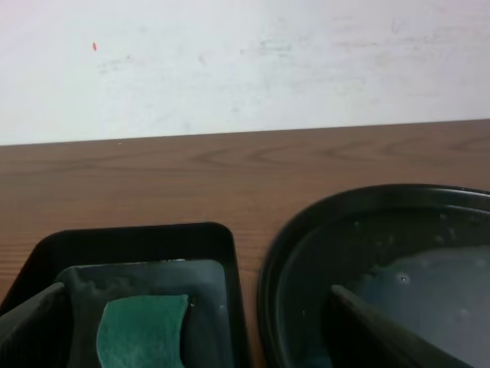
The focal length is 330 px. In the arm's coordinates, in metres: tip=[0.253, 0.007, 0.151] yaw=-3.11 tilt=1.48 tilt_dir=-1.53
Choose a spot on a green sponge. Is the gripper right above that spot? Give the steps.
Green sponge: at (139, 330)
Going straight down, the gripper lands: below the image
Offset right in the image ≈ -0.049 m
Offset up in the image ≈ 0.087 m
Image right, in the arm's axes = (cos(yaw), sin(yaw)) = (cos(-3.11), sin(-3.11)) = (-1.000, -0.032)
Image up, in the arm's axes = (-sin(yaw), cos(yaw)) = (0.032, -1.000)
Move = offset right × image right + offset up × image up = -0.049 × (-1.000, -0.032) + 0.087 × (0.032, -1.000) = (0.052, -0.085) m
Goal = tip + move = (0.253, 0.007) + (0.052, -0.085) = (0.305, -0.078) m
Length of the move = √(0.052² + (-0.085)²) = 0.100 m
Lined up (within 0.02 m)? 0.100 ≥ 0.02, so no
